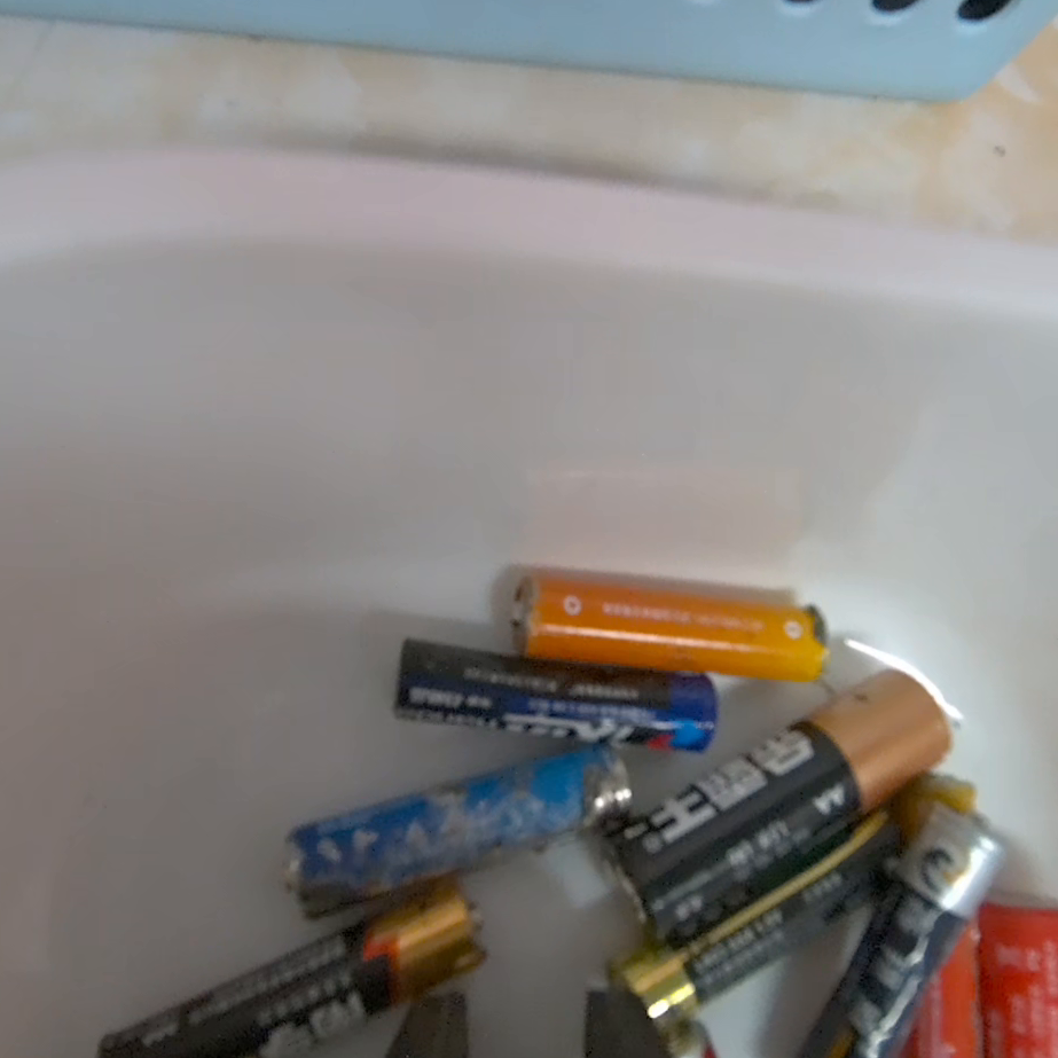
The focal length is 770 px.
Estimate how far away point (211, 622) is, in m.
0.104
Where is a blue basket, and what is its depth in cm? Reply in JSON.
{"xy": [866, 7], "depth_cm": 11.5}
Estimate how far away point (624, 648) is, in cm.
10.4
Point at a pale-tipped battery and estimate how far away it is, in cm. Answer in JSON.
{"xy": [453, 828], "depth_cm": 9.8}
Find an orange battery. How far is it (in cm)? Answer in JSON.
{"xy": [582, 618], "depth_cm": 10.3}
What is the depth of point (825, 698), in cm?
11.8
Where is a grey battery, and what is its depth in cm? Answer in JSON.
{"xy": [597, 704], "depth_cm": 10.3}
